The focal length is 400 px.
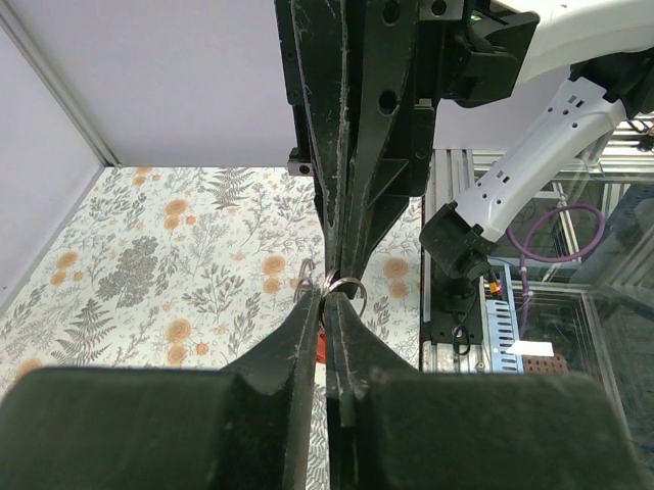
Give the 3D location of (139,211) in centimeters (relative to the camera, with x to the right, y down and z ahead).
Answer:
(-38.2, -7.8, 79.5)

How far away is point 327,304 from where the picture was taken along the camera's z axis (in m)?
0.130

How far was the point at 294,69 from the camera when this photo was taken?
18.1 cm

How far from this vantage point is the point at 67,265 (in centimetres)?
72.9

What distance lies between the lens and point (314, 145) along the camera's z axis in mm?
164

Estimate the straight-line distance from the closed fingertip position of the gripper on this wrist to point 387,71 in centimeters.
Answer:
9.3

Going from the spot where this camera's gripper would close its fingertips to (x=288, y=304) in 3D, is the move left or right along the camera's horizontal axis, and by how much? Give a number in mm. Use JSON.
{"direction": "left", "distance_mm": 60}

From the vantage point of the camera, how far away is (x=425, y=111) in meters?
0.186

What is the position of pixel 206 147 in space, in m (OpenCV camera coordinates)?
(-0.271, -0.228, 0.877)

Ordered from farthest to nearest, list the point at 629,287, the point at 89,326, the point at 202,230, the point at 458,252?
the point at 629,287
the point at 202,230
the point at 89,326
the point at 458,252

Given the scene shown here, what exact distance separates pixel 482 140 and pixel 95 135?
2.722ft

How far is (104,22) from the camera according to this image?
683 millimetres

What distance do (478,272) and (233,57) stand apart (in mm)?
556

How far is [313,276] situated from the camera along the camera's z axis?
2.130ft

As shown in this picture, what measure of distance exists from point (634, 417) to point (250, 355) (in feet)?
3.915

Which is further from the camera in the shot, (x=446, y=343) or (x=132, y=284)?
(x=132, y=284)

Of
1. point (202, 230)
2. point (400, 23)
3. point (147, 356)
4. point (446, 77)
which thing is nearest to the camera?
point (400, 23)

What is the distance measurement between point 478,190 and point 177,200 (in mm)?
585

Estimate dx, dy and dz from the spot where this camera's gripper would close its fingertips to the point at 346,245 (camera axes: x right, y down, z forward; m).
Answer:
(0.011, -0.021, 0.010)

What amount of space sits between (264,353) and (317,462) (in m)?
0.462

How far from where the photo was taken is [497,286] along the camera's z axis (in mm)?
602

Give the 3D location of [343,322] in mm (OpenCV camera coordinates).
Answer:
(4, 19, 108)

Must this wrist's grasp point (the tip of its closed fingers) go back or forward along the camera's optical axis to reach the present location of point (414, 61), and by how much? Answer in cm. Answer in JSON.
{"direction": "forward", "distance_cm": 1.9}

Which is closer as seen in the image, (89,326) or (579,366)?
(89,326)

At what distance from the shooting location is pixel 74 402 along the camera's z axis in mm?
32

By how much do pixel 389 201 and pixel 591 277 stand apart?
47.01 inches
